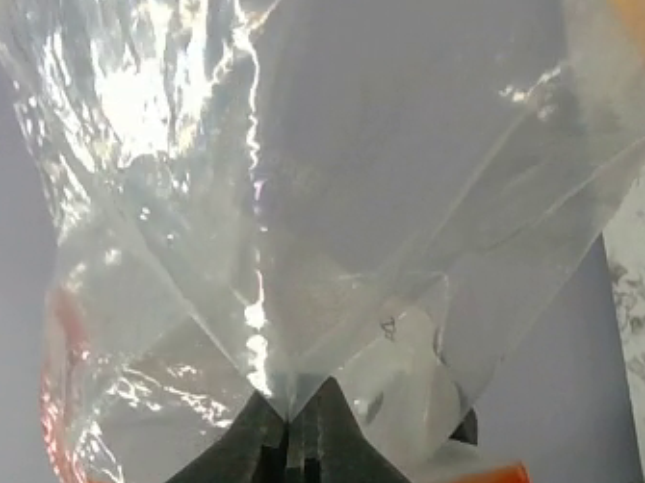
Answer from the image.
Would you say point (416, 343) or point (597, 328) is farther from the camera?

Point (597, 328)

depth of point (541, 355)

About 77.3 cm

How far from the camera would you say point (14, 455) is?

About 76.8 cm

Of point (559, 414) and point (309, 443), which one is farther from the camera?

Point (559, 414)

What's the range from the camera to point (619, 355)?

About 77.4 cm

How far is point (309, 443) away from point (14, 455)?

About 76.2 cm

